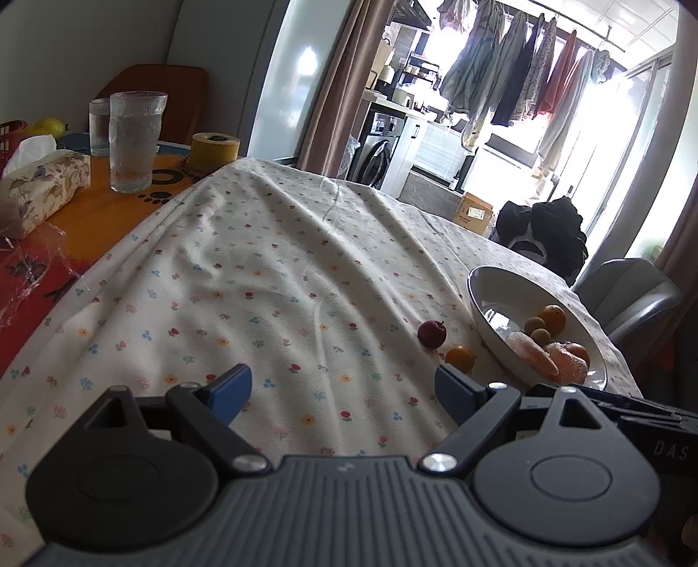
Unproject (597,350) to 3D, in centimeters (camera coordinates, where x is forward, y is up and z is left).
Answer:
(30.5, -7.3, -31.2)

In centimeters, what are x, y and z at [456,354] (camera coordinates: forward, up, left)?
(25.3, -5.2, -9.2)

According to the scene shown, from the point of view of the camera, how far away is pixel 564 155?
5.503 ft

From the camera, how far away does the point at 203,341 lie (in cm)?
20.5

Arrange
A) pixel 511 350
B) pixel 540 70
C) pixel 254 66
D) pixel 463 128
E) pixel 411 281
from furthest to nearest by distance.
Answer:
pixel 463 128, pixel 540 70, pixel 254 66, pixel 411 281, pixel 511 350

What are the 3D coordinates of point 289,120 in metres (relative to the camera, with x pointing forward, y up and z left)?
(1.031, 0.608, 0.194)

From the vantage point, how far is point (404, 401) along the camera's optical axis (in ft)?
0.717

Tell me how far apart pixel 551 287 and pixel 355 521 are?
0.599 metres

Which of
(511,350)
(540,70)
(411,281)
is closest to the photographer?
(511,350)

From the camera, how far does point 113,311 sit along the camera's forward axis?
178 millimetres

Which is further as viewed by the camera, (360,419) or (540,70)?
(540,70)

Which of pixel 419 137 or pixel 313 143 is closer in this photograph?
pixel 313 143

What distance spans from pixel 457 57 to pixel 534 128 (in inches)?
31.73

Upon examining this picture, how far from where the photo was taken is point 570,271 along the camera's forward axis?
1110 mm

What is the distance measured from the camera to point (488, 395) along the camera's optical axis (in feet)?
0.323

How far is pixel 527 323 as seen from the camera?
0.334 m

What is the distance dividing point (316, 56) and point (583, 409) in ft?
4.053

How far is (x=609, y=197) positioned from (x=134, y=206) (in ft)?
6.163

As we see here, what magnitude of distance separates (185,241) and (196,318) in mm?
89

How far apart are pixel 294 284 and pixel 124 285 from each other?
147 millimetres

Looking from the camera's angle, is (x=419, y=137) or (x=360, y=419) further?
(x=419, y=137)

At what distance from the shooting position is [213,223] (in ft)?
1.044

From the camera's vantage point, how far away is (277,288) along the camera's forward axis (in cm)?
27.2
